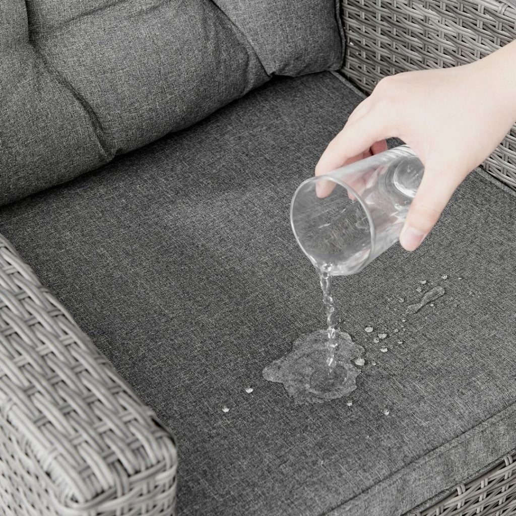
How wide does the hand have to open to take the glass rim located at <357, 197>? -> approximately 7.0 cm
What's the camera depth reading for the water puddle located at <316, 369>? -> approximately 97.8 cm
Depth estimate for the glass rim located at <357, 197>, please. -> approximately 83.4 cm
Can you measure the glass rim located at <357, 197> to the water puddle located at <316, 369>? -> approximately 19.8 cm
